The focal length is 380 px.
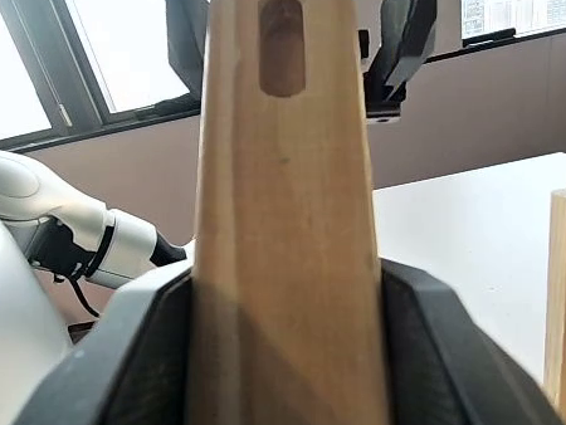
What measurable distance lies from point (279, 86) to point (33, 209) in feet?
1.049

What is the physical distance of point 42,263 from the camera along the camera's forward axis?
341 millimetres

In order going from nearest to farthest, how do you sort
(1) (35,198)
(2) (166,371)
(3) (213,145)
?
(2) (166,371) < (3) (213,145) < (1) (35,198)

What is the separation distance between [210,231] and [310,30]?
58 mm

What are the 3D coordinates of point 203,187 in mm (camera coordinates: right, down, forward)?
(-19, -6, 92)

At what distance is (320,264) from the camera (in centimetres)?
8.0

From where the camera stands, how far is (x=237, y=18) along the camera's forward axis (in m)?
0.104

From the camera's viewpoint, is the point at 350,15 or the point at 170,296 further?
the point at 350,15

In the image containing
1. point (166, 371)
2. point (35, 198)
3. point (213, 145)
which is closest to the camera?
point (166, 371)

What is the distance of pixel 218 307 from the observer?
0.078m

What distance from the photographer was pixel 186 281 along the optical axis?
82 mm

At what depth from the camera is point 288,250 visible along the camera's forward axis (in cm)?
8.2

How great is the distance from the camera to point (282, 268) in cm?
8.0

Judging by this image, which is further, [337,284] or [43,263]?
[43,263]

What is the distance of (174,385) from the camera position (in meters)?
0.071

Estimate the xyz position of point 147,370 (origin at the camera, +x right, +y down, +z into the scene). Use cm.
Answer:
(-2.2, 2.6, 6.2)

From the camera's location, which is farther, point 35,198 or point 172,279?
point 35,198

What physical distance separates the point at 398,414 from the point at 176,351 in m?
0.045

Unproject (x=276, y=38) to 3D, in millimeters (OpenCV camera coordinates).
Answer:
(-2, -44, 103)

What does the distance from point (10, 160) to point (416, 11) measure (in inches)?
13.50

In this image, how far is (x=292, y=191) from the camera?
0.285 feet
